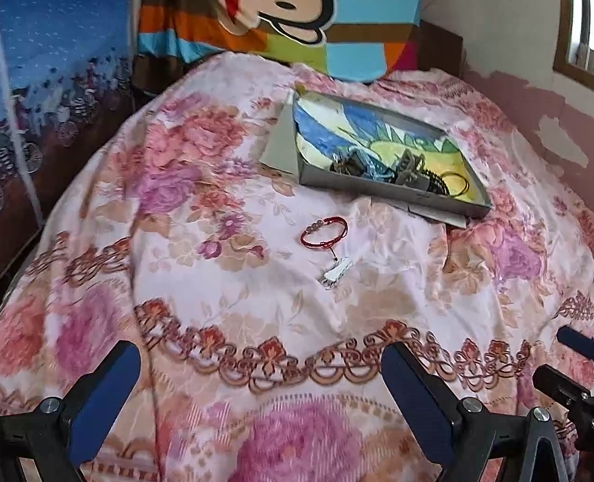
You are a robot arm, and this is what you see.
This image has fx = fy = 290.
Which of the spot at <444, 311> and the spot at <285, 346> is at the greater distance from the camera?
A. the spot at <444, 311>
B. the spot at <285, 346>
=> A
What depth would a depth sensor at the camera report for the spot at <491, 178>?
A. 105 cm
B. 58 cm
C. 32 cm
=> B
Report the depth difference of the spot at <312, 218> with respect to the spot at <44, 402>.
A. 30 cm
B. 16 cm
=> A
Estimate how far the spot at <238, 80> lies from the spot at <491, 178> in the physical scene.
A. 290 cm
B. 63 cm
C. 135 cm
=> B
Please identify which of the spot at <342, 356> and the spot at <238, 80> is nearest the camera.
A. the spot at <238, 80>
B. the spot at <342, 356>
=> B
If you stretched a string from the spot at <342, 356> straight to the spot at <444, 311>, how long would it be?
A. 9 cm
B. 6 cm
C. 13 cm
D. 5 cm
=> C
